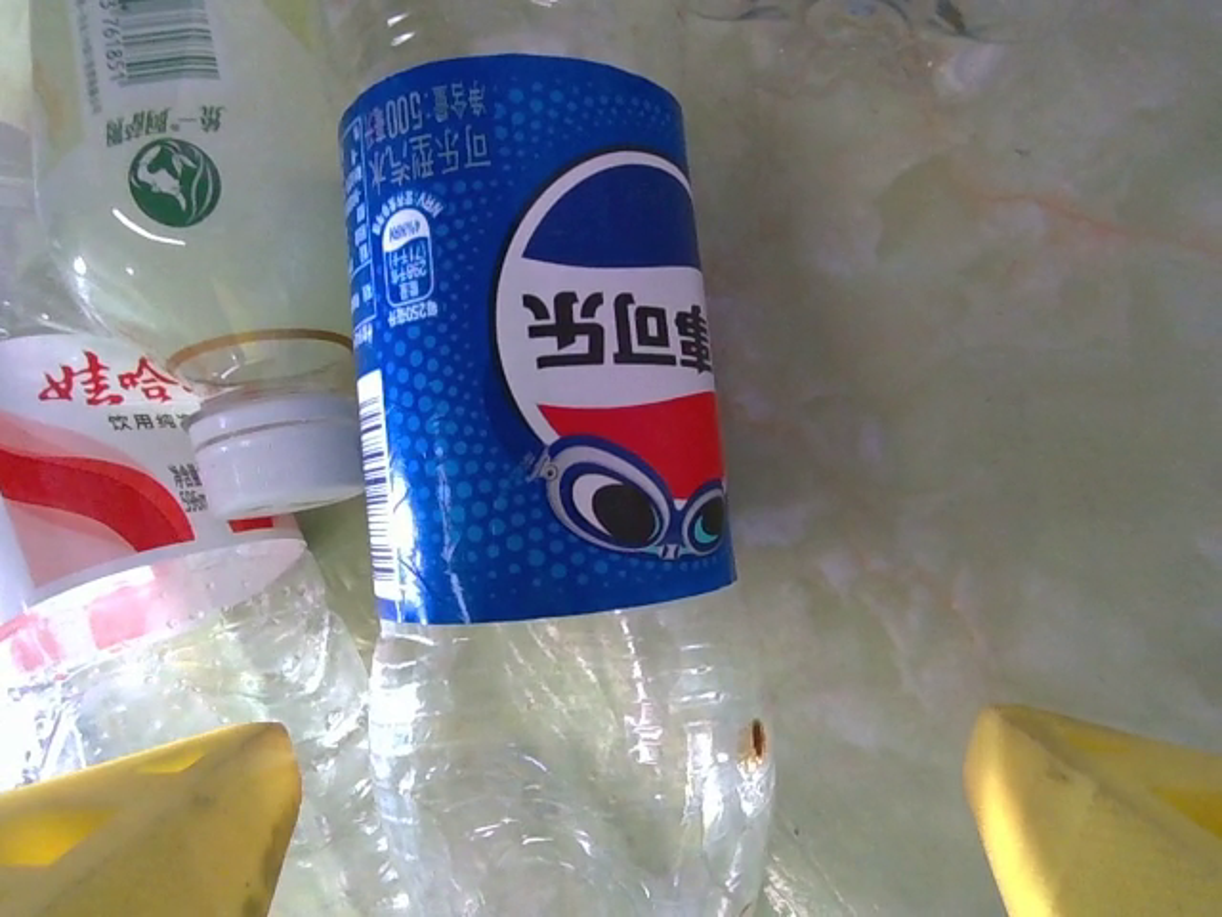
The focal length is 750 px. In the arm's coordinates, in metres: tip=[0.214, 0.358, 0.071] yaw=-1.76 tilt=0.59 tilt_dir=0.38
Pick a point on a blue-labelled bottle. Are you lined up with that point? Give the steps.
Blue-labelled bottle: pixel (464, 148)
Where the gripper would land: (727, 659)
Offset right in the image ≈ -0.019 m
Offset up in the image ≈ 0.079 m
Image right, in the arm's axes = (cos(yaw), sin(yaw)) = (cos(-1.76), sin(-1.76)) = (-0.188, -0.982)
Image up, in the arm's axes = (-sin(yaw), cos(yaw)) = (0.982, -0.188)
Move = offset right · image right + offset up · image up = -0.019 · (-0.188, -0.982) + 0.079 · (0.982, -0.188) = (0.081, 0.004) m
Target = tip + move = (0.214, 0.358) + (0.081, 0.004) = (0.295, 0.362) m
Length of the move = √(0.081² + 0.004²) = 0.081 m
Lined up (within 0.02 m)? 0.081 ≥ 0.02, so no
